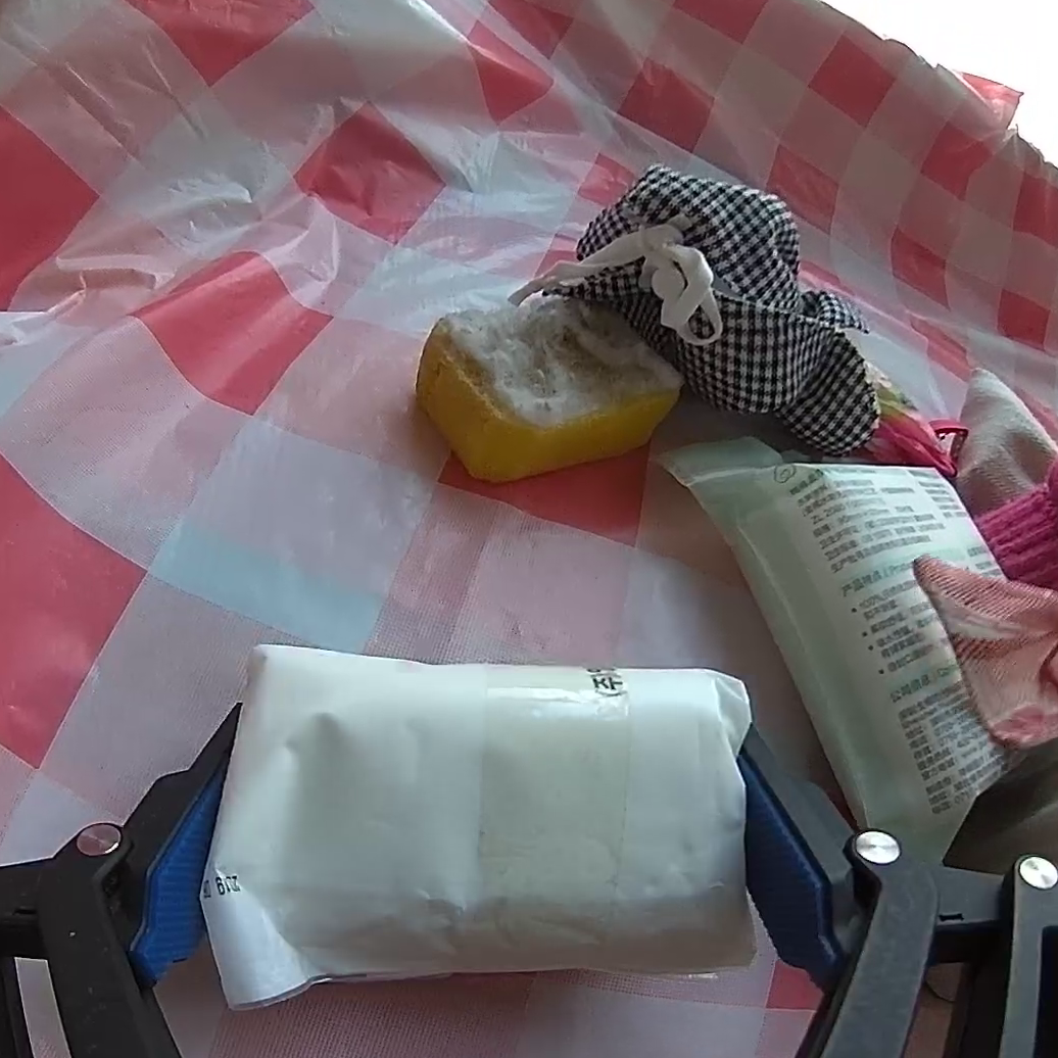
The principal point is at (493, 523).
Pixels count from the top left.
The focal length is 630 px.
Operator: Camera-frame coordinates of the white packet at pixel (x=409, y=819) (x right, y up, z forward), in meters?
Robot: (-0.011, -0.039, 0.083)
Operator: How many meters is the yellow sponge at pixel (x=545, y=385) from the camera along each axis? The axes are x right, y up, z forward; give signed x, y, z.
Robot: (0.015, 0.041, 0.158)
